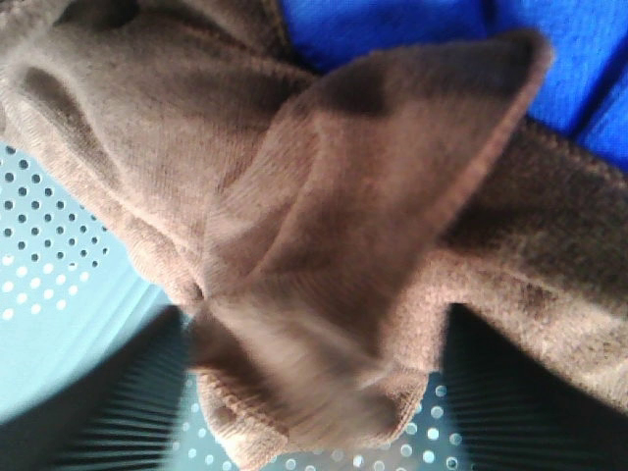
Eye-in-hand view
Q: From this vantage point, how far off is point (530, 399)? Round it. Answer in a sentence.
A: From where the picture was taken, point (530, 399) is about 8 centimetres away.
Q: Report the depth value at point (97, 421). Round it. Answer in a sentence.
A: Along the camera's viewing axis, point (97, 421) is 7 centimetres out.
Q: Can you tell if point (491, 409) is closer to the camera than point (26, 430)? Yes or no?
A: No.
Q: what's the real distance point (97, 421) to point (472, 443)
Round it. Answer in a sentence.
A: As the crow flies, point (97, 421) to point (472, 443) is 7 centimetres.
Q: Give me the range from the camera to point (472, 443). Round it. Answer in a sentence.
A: The estimated depth of point (472, 443) from the camera is 10 centimetres.
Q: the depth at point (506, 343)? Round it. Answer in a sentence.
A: The distance between the lens and point (506, 343) is 10 centimetres.
